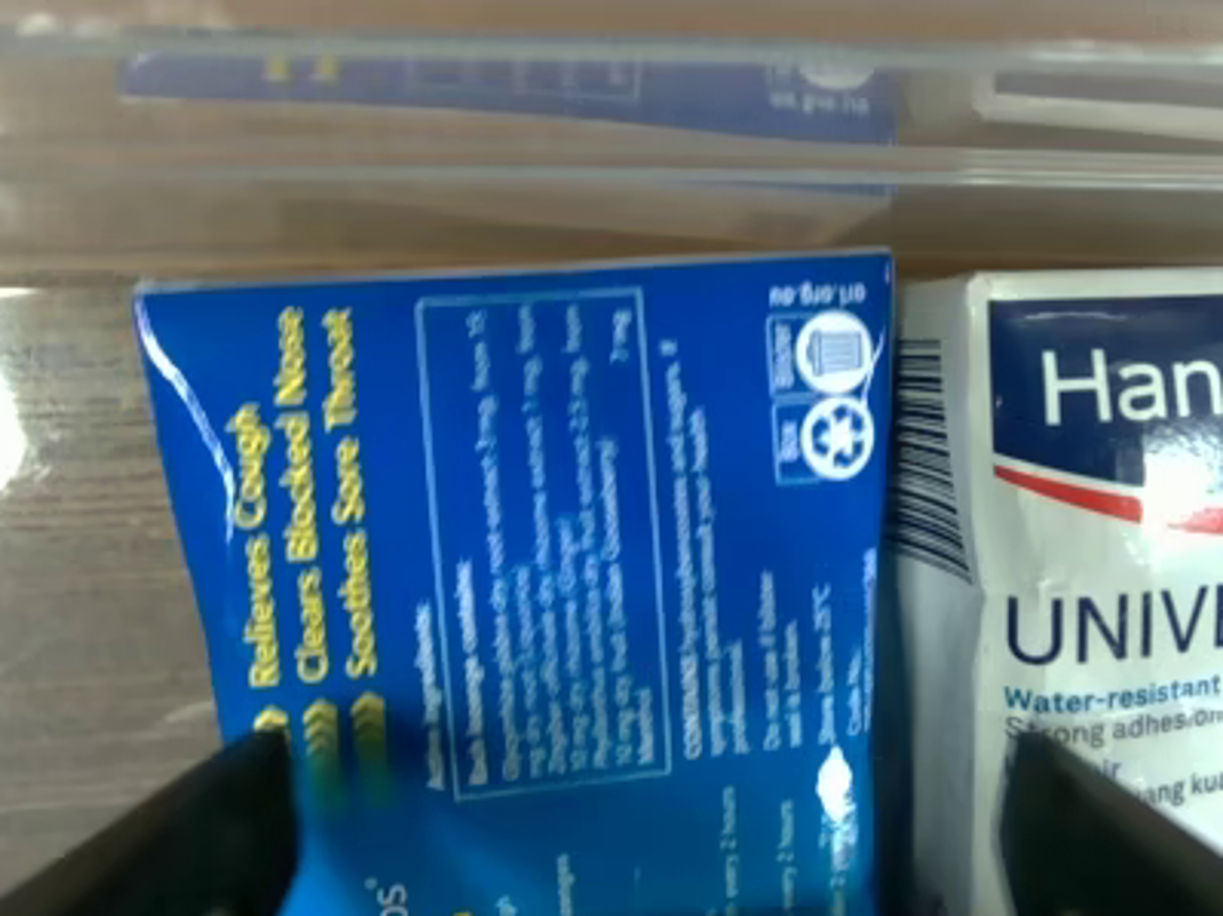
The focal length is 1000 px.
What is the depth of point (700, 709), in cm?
10.9
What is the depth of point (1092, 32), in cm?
15.1
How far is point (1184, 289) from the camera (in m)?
0.11
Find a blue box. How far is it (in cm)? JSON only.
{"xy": [534, 592], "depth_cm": 10.4}
